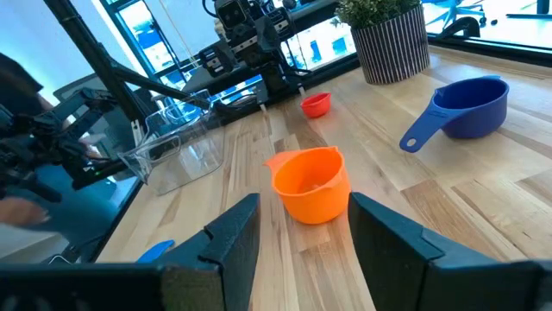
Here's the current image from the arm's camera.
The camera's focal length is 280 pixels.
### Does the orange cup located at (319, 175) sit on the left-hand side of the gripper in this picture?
No.

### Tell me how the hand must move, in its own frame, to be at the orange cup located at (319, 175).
Right 1.4 in, then down 3.5 in, then forward 8.9 in.

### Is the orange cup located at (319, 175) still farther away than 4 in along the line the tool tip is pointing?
Yes.

